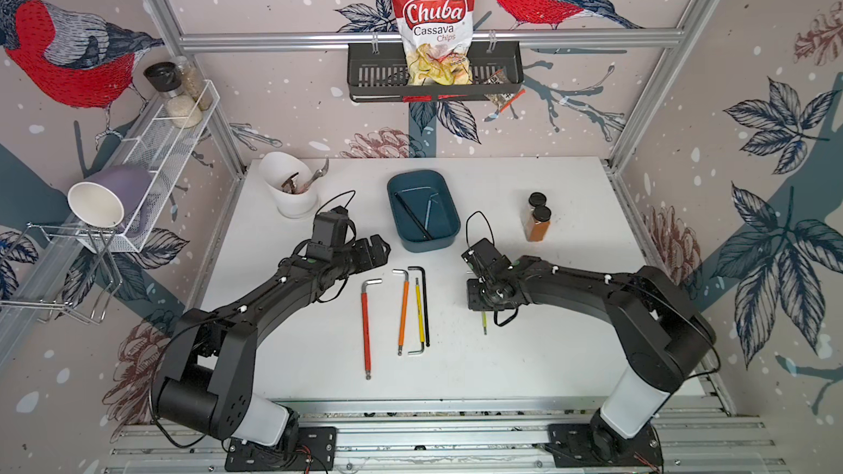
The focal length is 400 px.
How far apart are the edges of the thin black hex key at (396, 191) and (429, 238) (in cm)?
17.7
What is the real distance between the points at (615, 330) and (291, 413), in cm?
52.5
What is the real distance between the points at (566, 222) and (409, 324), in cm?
52.5
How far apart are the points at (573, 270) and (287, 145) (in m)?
0.926
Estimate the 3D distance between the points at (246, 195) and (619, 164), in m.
1.162
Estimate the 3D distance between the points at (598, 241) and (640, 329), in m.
0.629
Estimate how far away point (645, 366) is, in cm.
49.3
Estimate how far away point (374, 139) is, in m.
1.226
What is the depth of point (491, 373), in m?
0.843
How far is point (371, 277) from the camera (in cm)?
97.7
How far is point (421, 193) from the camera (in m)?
1.160
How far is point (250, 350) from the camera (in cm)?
45.8
